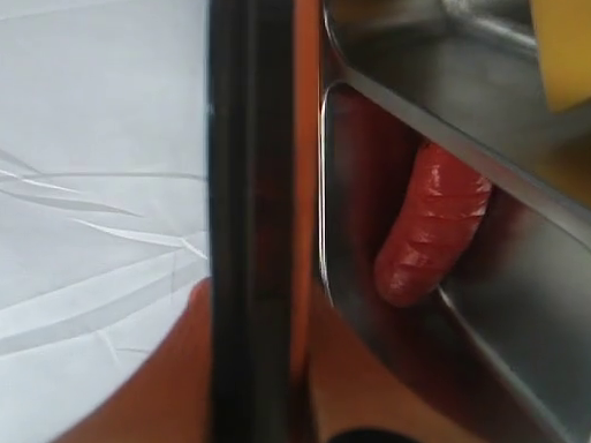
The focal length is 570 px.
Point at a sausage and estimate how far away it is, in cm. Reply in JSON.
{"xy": [444, 208], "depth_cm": 20.0}
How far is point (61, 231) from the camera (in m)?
0.565
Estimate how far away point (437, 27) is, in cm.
21.2
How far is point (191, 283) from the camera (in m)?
0.616
